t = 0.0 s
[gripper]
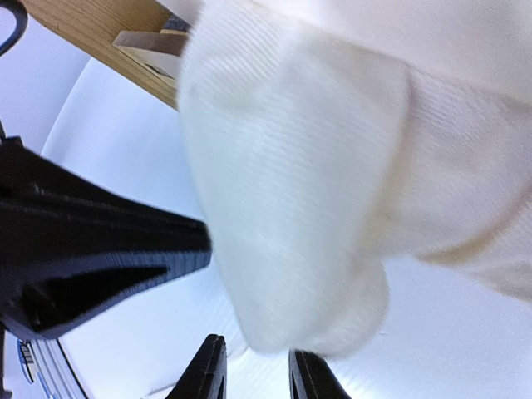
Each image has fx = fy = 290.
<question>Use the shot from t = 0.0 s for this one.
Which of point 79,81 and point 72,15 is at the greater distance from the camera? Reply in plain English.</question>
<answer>point 79,81</answer>
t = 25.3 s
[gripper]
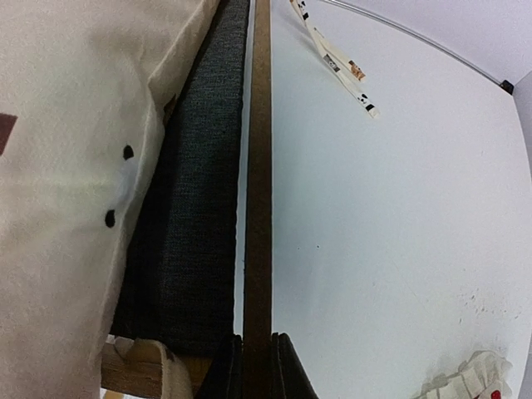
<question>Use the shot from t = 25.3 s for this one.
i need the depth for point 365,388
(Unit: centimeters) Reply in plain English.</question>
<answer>It's 22.0 centimetres away.</answer>
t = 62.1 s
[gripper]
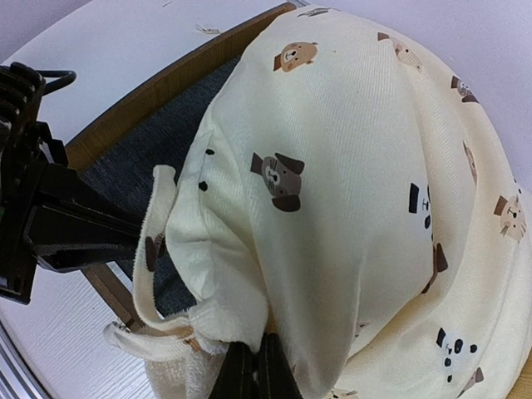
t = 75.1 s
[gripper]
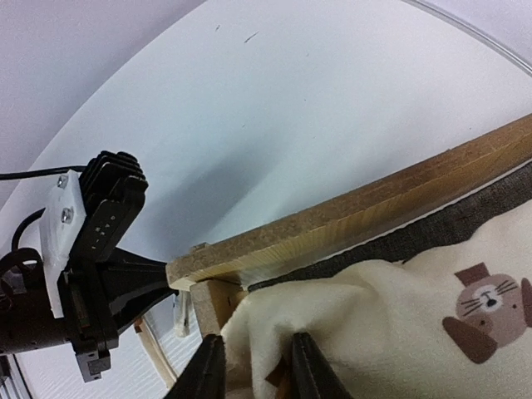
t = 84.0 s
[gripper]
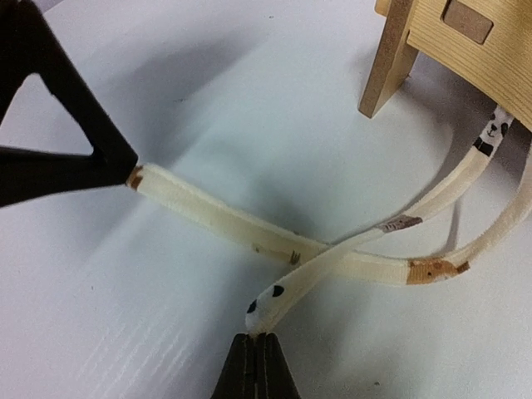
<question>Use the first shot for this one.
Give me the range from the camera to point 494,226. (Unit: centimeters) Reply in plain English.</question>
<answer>Depth: 10.7 centimetres.</answer>
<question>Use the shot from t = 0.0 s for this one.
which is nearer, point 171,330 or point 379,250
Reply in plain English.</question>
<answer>It looks like point 379,250 is nearer.</answer>
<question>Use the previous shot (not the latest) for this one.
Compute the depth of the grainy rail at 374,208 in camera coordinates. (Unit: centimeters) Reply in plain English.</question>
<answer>The depth is 10.8 centimetres.</answer>
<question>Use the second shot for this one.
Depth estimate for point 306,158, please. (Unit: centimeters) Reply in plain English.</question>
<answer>The camera is 28.8 centimetres from point 306,158.</answer>
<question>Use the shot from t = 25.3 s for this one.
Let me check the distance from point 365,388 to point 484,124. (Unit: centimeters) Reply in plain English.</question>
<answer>Estimated: 41.8 centimetres.</answer>
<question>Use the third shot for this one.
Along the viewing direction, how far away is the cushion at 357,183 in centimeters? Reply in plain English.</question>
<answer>Roughly 11.1 centimetres from the viewpoint.</answer>
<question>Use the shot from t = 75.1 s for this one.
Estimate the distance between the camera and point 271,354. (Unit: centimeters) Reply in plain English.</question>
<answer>Approximately 8.4 centimetres.</answer>
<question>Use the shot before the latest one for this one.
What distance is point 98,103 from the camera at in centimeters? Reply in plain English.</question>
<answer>Maybe 35.0 centimetres.</answer>
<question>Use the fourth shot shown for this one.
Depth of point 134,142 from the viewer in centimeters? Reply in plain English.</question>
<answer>It's roughly 29.9 centimetres from the lens.</answer>
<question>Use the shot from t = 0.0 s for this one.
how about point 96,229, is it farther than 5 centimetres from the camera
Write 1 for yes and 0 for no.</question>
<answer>1</answer>
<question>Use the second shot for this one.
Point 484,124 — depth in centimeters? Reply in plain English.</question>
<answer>I'd say 34.9 centimetres.</answer>
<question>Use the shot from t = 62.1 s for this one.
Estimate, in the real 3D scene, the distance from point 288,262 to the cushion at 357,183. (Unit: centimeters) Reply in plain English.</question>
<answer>4.2 centimetres</answer>
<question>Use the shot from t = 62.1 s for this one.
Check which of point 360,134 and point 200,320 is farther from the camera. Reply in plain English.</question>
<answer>I think point 360,134.</answer>
